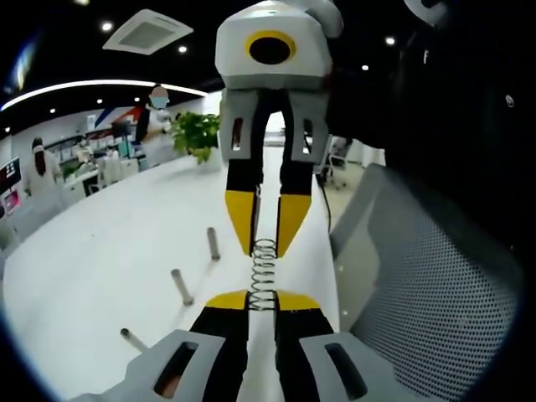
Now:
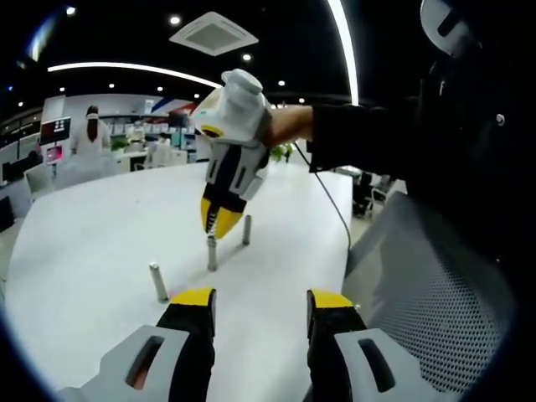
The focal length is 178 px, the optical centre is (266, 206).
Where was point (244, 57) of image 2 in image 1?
[179, 49]
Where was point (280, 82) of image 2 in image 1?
hidden
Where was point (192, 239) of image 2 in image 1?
[157, 267]
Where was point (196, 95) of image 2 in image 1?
[136, 99]
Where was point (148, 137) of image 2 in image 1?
[96, 154]
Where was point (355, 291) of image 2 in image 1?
[352, 280]
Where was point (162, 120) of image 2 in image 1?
[106, 132]
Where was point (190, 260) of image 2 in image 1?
[163, 297]
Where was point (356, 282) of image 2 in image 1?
[350, 269]
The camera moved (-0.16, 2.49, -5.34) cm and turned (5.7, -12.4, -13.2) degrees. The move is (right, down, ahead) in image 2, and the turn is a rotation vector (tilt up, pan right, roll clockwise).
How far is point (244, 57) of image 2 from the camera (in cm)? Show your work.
Same point in image 1: (179, 49)
Lens distortion: too large to triangulate
Estimated depth ≈ 268.4 cm
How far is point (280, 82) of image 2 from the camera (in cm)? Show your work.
Same point in image 1: hidden, so can't triangulate
Estimated depth ≈ 364.0 cm
